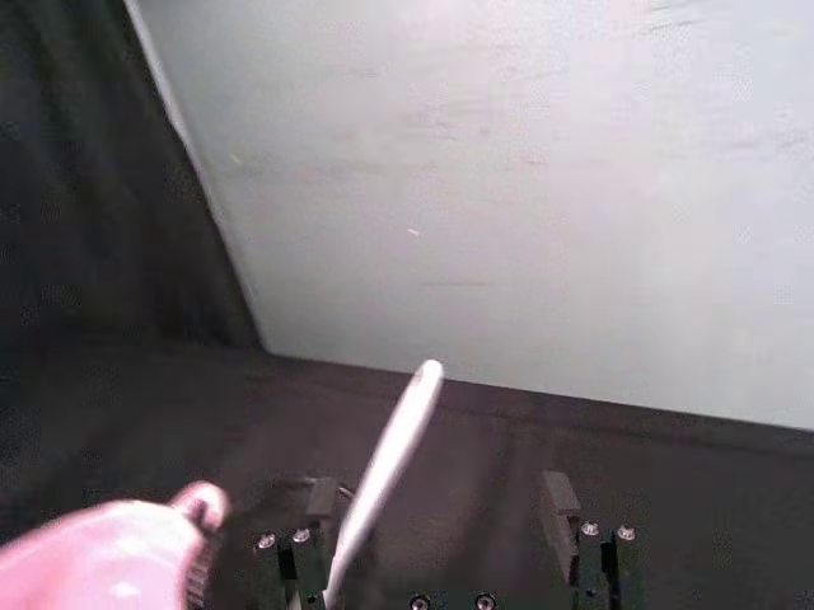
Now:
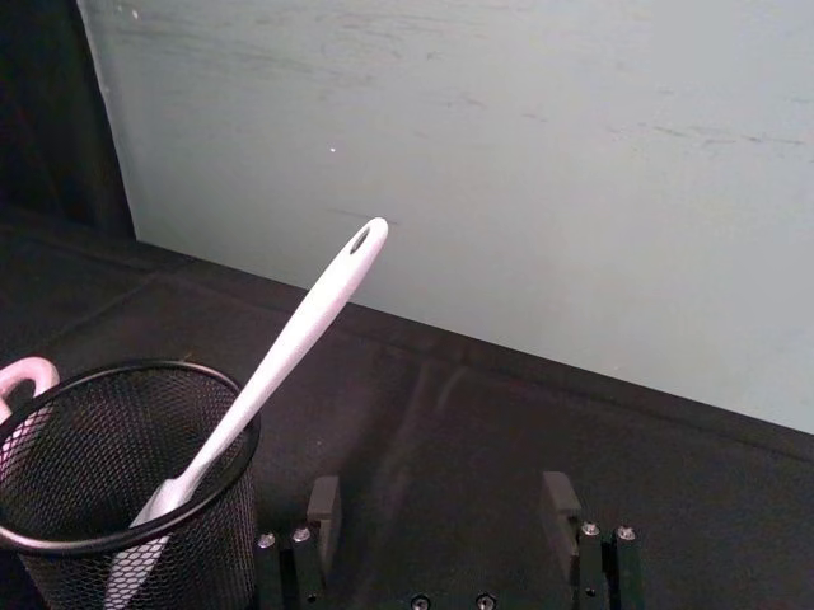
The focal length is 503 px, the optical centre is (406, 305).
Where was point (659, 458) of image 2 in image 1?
[777, 501]
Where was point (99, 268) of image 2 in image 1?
[239, 384]
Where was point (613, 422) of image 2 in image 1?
[720, 467]
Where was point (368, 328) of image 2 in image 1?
[465, 403]
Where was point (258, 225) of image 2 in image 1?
[362, 308]
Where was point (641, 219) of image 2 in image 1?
[732, 234]
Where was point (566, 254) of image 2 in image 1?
[660, 283]
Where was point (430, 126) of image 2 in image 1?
[497, 192]
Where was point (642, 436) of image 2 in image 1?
[755, 478]
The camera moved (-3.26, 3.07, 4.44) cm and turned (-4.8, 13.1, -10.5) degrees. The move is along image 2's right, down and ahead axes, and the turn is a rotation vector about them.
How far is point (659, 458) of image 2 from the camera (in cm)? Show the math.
Same point in image 1: (777, 501)
Lens distortion: small
Without the rotation = (777, 501) rotated by (4.8, -13.1, 10.5) degrees = (585, 480)
Disparity in x = 585 - 659 = -74 px
Pixels from centre = 585 - 406 = 179 px
Depth = (focal length · move right - pixels from centre · move ahead) / disparity = (503 · (-3.26) - 179 · 4.44) / (-74) = (-1639.78 - 794.76) / (-74) = -2434.54 / (-74) = 32.9 cm
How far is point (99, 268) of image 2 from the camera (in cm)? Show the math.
Same point in image 1: (239, 384)
Lens distortion: small
Without the rotation = (239, 384) rotated by (4.8, -13.1, 10.5) degrees = (91, 302)
Disparity in y = 302 - 268 = 34 px
Pixels from centre = 302 - 305 = -3 px
Depth = (focal length · move down - pixels from centre · move ahead) / disparity = (503 · 3.07 - (-3) · 4.44) / 34 = (1544.21 - (-13.32)) / 34 = 1557.53 / 34 = 45.8 cm
